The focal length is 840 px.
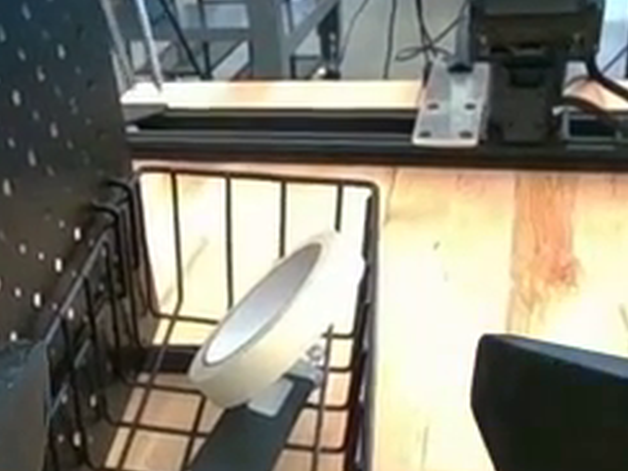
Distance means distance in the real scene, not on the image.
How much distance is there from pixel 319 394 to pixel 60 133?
0.19 meters

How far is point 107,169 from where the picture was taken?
1.322 ft

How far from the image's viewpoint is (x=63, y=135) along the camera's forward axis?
1.148ft

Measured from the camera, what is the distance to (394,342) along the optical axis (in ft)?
1.66

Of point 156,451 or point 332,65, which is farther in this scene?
point 332,65

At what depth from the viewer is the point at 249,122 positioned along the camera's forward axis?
0.77 meters

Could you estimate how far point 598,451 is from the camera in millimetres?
87

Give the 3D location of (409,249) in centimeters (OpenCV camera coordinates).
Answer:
(6.3, 1.0, 59.0)

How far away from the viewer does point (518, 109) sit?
0.67 m

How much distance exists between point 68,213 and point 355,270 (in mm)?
132

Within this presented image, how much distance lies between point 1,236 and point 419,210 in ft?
1.28

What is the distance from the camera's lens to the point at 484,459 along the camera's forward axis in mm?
424

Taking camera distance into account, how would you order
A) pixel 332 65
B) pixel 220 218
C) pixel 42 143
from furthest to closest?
pixel 332 65 > pixel 220 218 > pixel 42 143

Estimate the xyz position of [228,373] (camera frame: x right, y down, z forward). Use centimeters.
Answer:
(-3.8, 6.1, 36.7)

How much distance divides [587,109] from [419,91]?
16.2 centimetres

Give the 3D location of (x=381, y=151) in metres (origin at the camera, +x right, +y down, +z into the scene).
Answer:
(0.051, -0.068, 0.696)

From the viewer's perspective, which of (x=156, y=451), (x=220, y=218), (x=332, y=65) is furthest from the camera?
(x=332, y=65)

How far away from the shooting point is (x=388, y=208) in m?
0.64

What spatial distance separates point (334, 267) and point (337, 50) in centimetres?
240.1

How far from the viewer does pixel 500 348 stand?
10.9cm

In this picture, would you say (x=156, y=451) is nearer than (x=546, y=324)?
Yes

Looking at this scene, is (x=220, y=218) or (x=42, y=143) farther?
(x=220, y=218)

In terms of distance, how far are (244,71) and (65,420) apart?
2.18 metres
